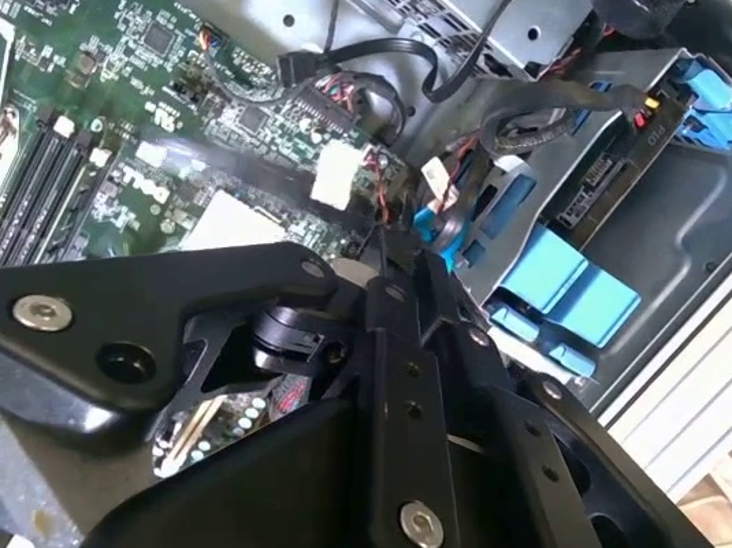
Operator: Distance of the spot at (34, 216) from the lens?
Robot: That's 294 millimetres.
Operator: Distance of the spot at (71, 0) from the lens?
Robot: That's 272 millimetres.
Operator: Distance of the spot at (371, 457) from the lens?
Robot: That's 71 millimetres.
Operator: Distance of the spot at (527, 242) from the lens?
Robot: That's 200 millimetres.
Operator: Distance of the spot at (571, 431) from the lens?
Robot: That's 103 millimetres.
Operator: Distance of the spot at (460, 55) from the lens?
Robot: That's 272 millimetres.
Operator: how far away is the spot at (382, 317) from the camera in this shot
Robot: 107 millimetres, roughly.
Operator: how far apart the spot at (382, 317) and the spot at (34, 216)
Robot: ~262 millimetres
